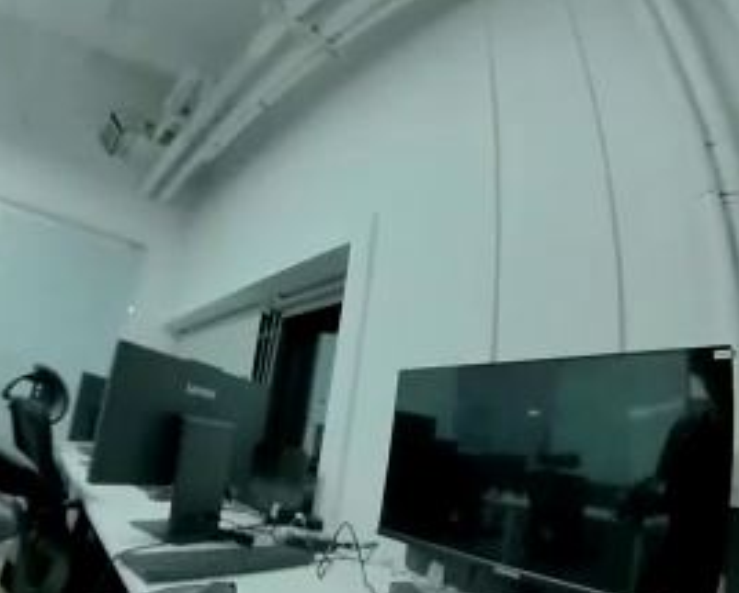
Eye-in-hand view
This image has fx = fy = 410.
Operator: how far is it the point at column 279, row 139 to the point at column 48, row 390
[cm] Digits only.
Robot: 198.6
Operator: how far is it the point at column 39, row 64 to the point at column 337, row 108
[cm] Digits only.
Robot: 265.6
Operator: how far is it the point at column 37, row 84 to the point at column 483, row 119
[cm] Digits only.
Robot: 339.0
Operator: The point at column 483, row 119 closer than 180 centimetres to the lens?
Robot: Yes.
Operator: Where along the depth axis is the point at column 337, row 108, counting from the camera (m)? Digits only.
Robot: 2.089
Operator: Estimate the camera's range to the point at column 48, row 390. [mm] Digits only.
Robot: 998
